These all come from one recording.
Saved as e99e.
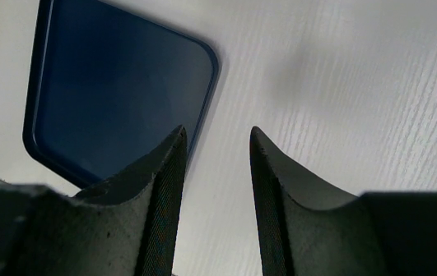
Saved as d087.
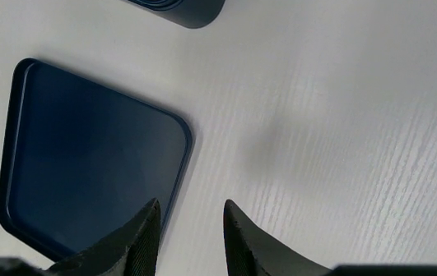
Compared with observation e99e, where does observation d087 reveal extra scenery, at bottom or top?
top

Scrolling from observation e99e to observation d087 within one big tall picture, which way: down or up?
up

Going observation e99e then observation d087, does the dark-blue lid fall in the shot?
yes

